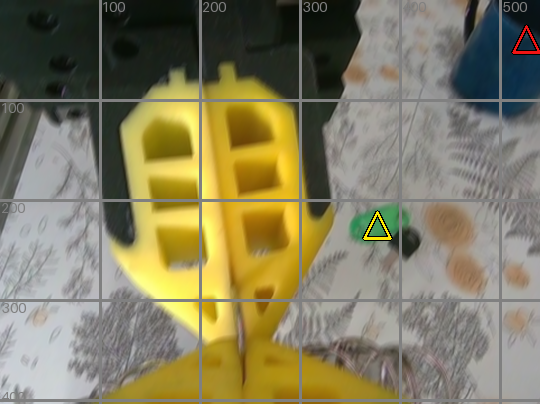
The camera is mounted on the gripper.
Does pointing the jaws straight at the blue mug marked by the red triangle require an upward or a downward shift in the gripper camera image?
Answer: Up.
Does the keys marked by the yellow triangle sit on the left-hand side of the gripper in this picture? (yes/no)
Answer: No.
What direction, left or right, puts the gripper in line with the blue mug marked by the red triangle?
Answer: Right.
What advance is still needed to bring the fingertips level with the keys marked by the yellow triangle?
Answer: Approximately 0.209 m.
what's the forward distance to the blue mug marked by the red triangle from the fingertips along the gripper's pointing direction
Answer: Approximately 0.299 m.
